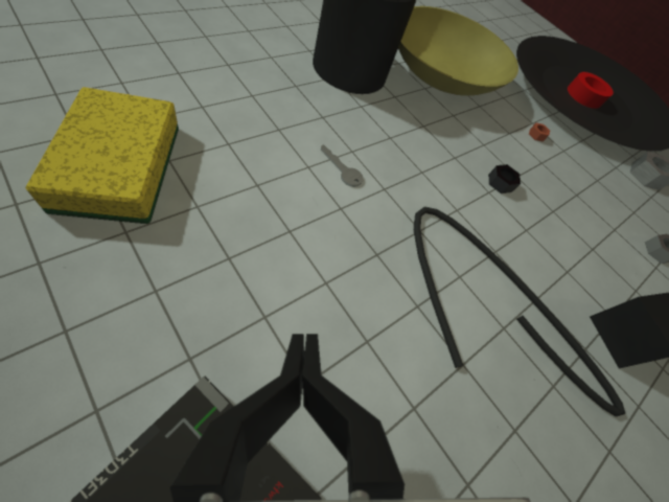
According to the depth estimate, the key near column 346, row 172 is 30.6 cm from the camera.
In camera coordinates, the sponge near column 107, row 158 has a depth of 22.9 cm.
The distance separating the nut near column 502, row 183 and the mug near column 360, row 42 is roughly 19.2 cm.
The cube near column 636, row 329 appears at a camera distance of 25.5 cm.
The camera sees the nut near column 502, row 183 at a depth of 33.5 cm.
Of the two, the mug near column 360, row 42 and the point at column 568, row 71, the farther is the point at column 568, row 71.
